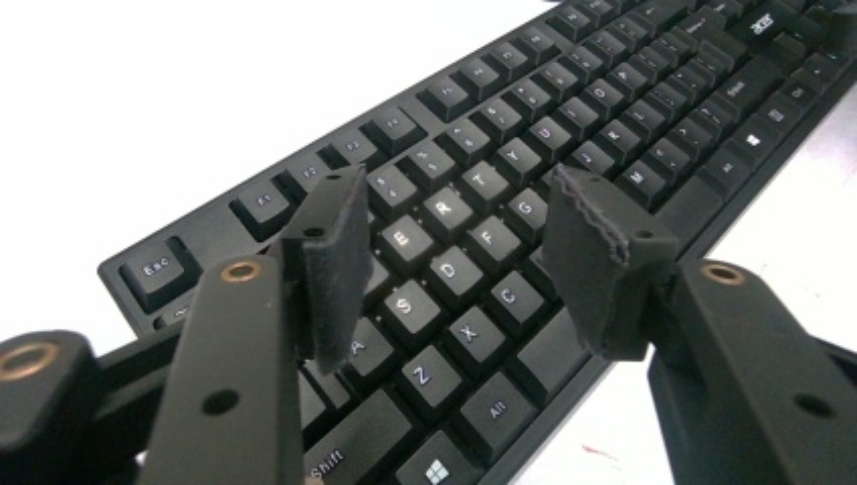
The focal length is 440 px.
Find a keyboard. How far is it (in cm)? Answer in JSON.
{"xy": [668, 95], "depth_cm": 19.3}
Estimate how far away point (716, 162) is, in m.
0.179
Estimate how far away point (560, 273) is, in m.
0.104
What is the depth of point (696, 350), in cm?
6.5
